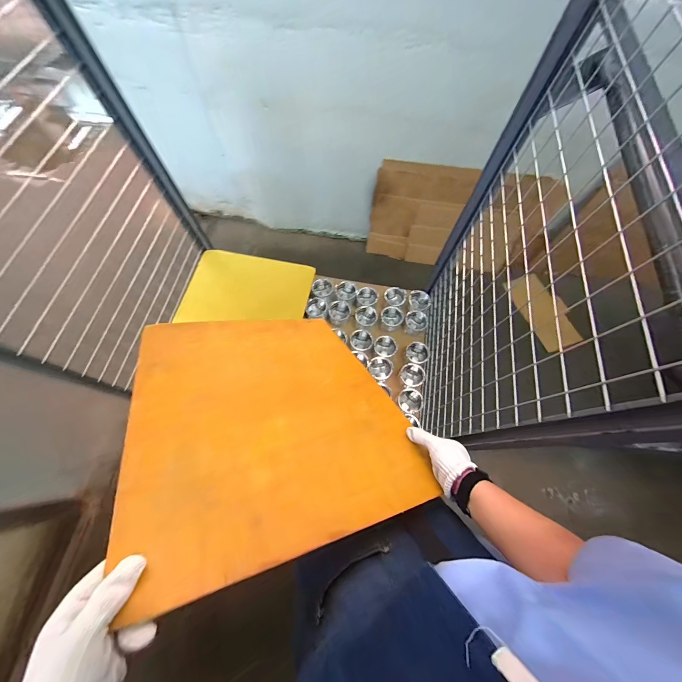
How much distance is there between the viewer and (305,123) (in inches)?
48.11

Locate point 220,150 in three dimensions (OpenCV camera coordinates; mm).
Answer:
(-531, -838, 1263)

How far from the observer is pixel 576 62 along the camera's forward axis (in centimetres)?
49.9

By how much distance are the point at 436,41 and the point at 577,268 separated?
3.074 ft

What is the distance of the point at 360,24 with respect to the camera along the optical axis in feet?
3.052

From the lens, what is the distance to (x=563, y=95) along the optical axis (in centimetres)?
52.1

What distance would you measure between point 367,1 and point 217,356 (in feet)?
3.796

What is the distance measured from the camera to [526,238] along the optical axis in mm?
564

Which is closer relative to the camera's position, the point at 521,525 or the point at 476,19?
the point at 521,525

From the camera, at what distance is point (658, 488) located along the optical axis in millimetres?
1381

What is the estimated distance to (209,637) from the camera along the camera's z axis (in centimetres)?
100.8

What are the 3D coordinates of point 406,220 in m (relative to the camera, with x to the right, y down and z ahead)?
(0.330, -0.602, 1.439)

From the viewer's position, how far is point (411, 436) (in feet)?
1.883

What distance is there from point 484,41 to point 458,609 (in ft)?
4.096

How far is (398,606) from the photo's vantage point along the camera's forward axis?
22.7cm

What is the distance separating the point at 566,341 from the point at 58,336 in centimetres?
107.4

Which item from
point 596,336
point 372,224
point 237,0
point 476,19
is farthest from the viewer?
point 372,224

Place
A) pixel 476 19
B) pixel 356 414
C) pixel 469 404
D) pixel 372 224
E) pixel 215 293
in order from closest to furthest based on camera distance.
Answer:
pixel 356 414
pixel 469 404
pixel 476 19
pixel 215 293
pixel 372 224

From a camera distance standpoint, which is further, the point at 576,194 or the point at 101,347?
the point at 101,347

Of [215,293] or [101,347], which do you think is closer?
[101,347]

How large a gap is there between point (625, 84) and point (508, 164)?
319mm

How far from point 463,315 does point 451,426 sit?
31.3cm

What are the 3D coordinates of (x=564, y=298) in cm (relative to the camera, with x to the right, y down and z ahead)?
(33.8, -6.5, 43.6)
